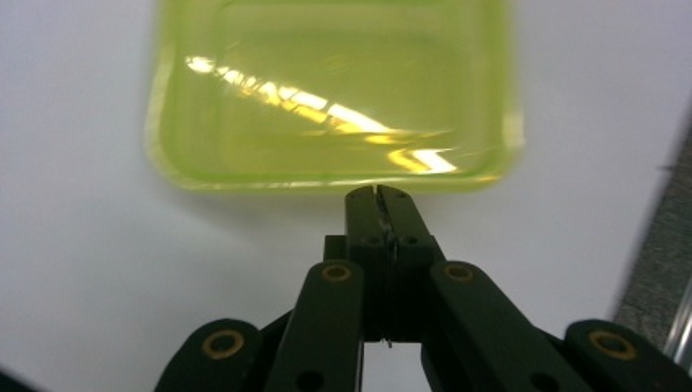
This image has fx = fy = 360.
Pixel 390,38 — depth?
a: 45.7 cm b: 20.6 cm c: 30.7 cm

b

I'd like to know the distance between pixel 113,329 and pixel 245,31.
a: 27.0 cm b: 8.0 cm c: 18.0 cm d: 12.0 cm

c

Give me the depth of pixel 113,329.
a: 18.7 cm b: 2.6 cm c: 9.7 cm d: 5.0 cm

a

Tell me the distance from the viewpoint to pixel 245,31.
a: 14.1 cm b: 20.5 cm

b

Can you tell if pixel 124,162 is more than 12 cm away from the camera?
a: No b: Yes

b

